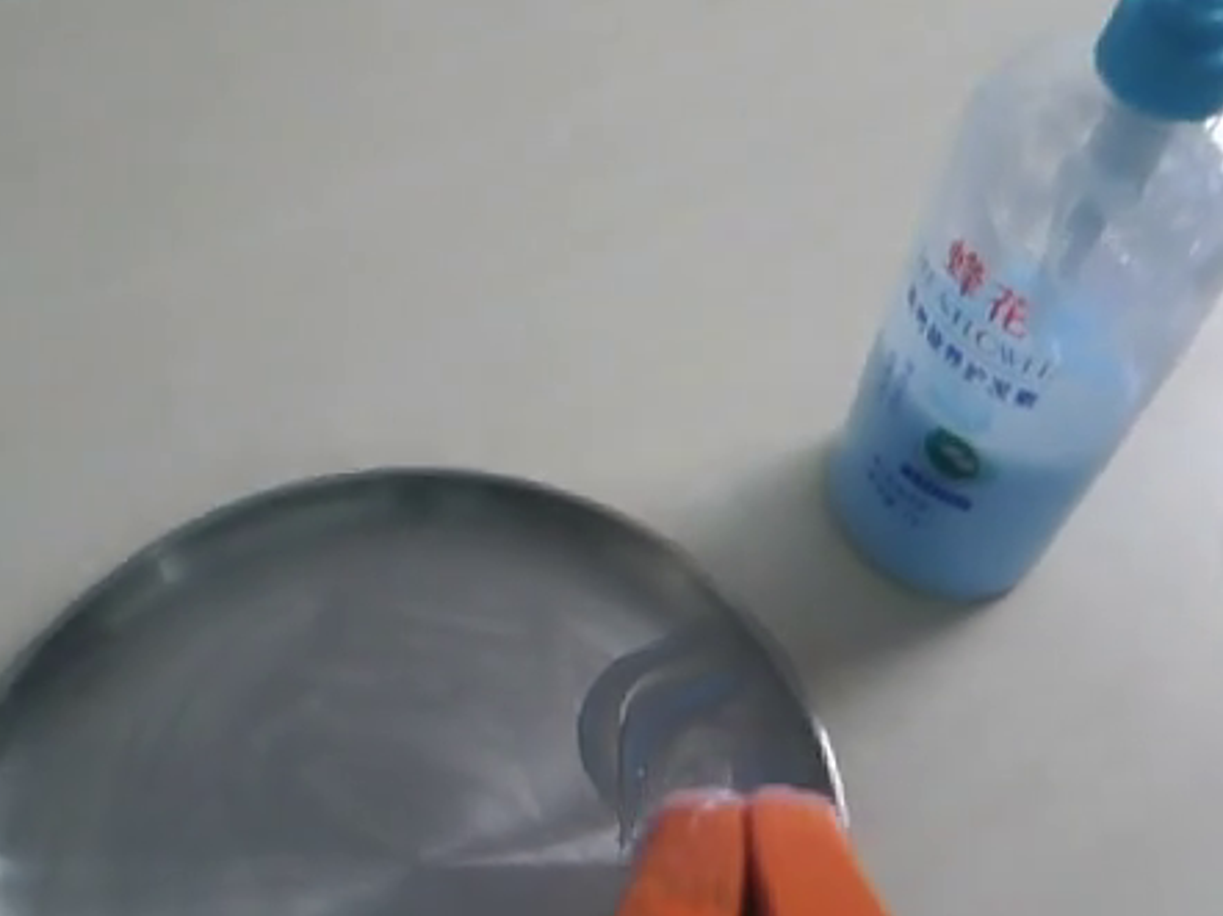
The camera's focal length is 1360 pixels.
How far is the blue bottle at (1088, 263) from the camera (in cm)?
36.7
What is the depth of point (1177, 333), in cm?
37.5
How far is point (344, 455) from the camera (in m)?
0.473
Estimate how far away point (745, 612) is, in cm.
45.5
